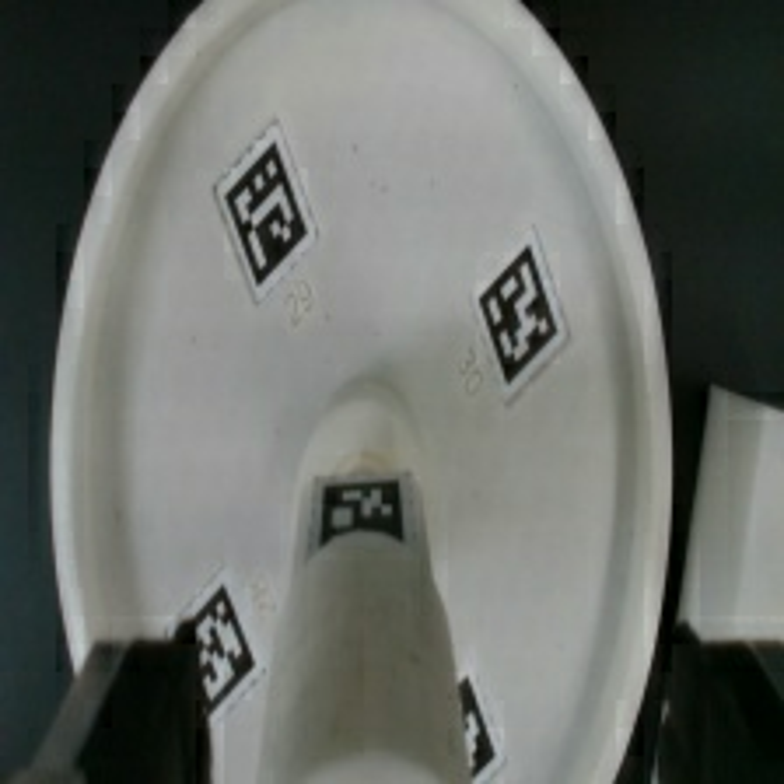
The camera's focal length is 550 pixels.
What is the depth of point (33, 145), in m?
0.186
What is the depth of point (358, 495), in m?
0.144
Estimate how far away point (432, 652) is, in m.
0.110
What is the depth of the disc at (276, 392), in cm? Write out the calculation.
Real size ≈ 20.4 cm
Endpoints: (57, 392), (666, 392)
Size in pixels = 666 - 57 = 609 px
Distance = focal length * real size / size in pixels = 550 * 20.4 / 609 = 18.4 cm
